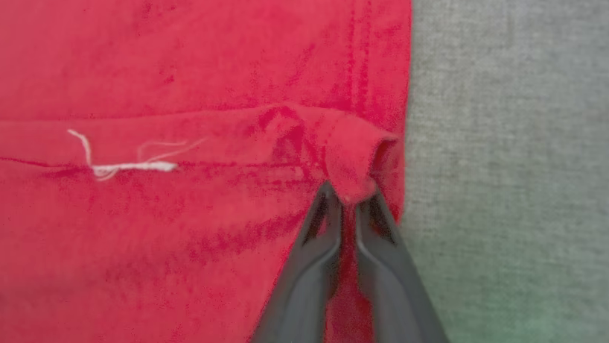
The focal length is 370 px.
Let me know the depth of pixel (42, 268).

It's about 4.6 inches away.

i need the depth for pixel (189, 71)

The camera is 4.8 inches from pixel (189, 71).

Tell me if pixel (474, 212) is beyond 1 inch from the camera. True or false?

true

